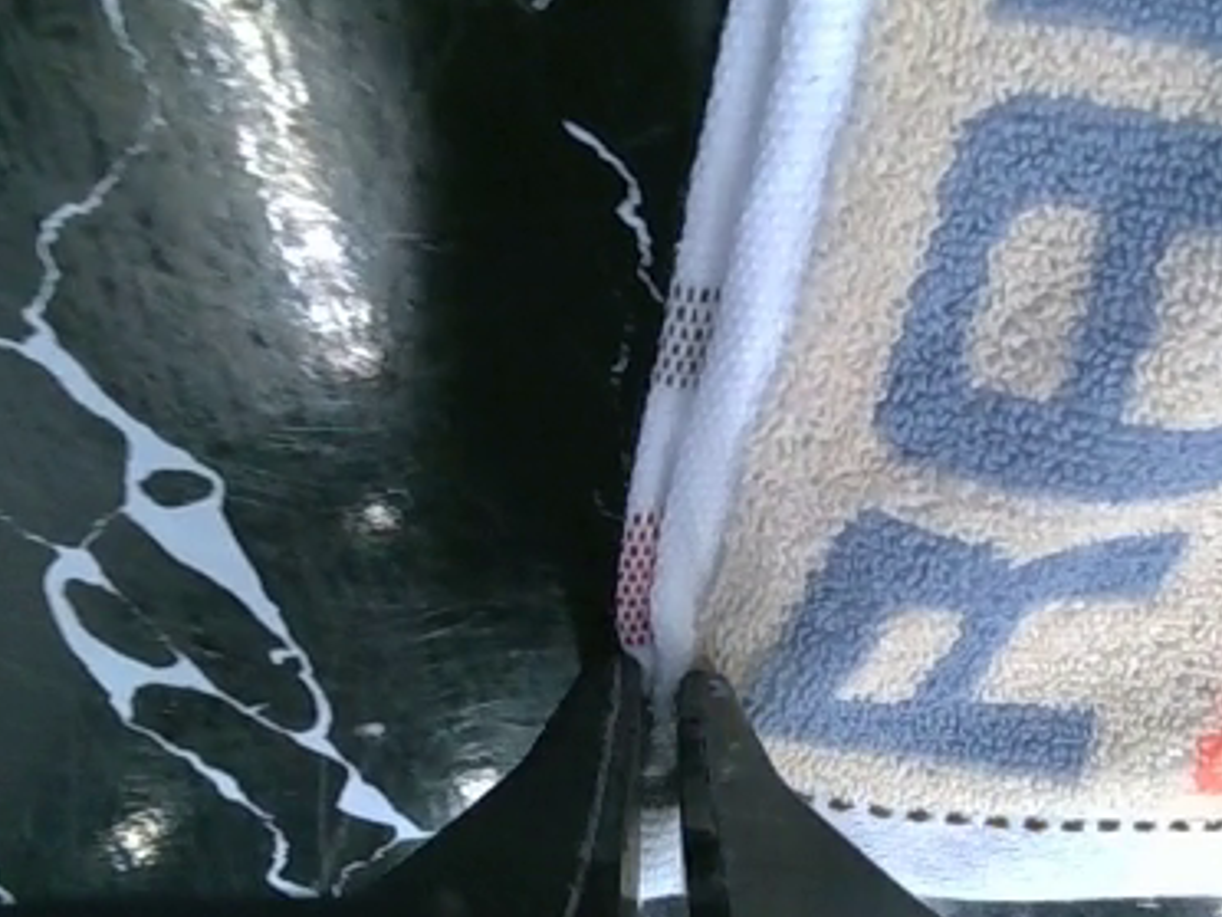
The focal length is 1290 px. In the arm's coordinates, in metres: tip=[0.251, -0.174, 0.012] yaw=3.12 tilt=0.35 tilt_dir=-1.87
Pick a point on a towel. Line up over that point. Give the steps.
Towel: pixel (1184, 468)
Where the gripper would land: (665, 710)
Offset right in the picture ≈ 0.056 m
Offset up in the picture ≈ 0.029 m
Picture right, in the arm's axes = (cos(yaw), sin(yaw)) = (cos(3.12), sin(3.12)) = (-1.000, 0.022)
Picture up, in the arm's axes = (-sin(yaw), cos(yaw)) = (-0.022, -1.000)
Move = offset right × picture right + offset up × picture up = 0.056 × (-1.000, 0.022) + 0.029 × (-0.022, -1.000) = (-0.057, -0.028) m
New position = tip + move = (0.251, -0.174) + (-0.057, -0.028) = (0.194, -0.202) m
Distance to move = √((-0.057)² + (-0.028)²) = 0.064 m
Lined up to begin with (within 0.02 m)? 0.064 ≥ 0.02, so no
